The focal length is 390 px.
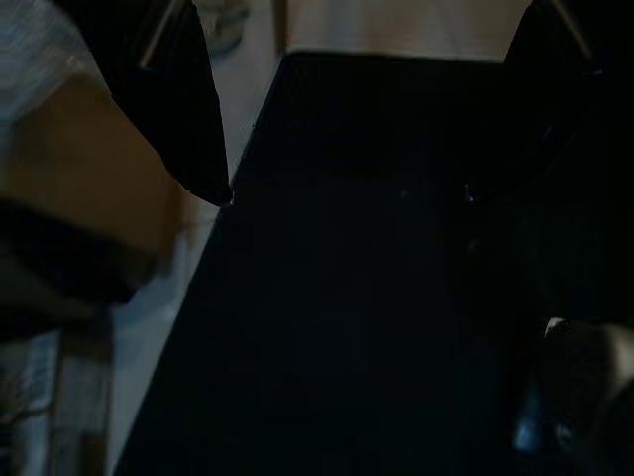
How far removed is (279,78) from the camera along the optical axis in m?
0.870

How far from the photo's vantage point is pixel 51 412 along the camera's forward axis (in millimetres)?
519

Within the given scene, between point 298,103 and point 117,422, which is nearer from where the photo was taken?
point 117,422

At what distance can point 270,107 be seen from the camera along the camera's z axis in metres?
0.840

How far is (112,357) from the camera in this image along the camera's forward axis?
0.643 metres

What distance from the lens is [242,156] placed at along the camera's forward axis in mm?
805

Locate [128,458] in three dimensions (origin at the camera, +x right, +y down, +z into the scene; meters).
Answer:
(-0.283, 0.319, 0.576)

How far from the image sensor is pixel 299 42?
913mm

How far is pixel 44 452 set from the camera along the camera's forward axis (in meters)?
0.500

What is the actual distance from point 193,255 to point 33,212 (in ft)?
0.911

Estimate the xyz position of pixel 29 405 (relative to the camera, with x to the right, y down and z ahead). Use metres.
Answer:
(-0.382, 0.213, 0.512)

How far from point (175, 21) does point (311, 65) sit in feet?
2.866

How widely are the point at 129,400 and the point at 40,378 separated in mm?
132

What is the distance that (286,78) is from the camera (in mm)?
865

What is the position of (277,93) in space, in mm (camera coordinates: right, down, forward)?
(-90, -323, 851)

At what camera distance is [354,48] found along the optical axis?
889 mm

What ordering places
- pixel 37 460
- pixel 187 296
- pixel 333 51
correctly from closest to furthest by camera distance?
pixel 37 460 → pixel 187 296 → pixel 333 51

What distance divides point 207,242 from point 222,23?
0.594m

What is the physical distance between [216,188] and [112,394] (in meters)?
0.645

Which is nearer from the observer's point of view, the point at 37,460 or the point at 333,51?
the point at 37,460

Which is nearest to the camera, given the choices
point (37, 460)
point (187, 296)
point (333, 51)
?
point (37, 460)

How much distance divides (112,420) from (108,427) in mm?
12

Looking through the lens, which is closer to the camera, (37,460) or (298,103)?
(37,460)
